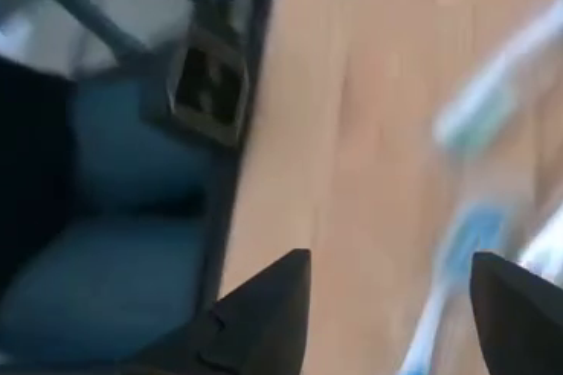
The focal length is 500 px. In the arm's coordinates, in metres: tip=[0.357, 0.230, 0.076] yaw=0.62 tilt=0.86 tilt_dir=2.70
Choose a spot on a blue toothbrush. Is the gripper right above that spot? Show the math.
Blue toothbrush: at (418, 348)
Spot straight below the gripper: (501, 309)
Error right in the image ≈ -0.033 m
Error up in the image ≈ -0.013 m
Image right, in the arm's axes = (cos(yaw), sin(yaw)) = (cos(0.62), sin(0.62)) = (0.814, 0.581)
Image up, in the arm's axes = (-sin(yaw), cos(yaw)) = (-0.581, 0.814)
Move = error right × image right + error up × image up = -0.033 × (0.814, 0.581) + (-0.013) × (-0.581, 0.814) = (-0.019, -0.030) m
New position = tip + move = (0.357, 0.230) + (-0.019, -0.030) = (0.338, 0.200) m
Length of the move = √((-0.019)² + (-0.030)²) = 0.036 m
Lined up (within 0.02 m)? 0.036 ≥ 0.02, so no
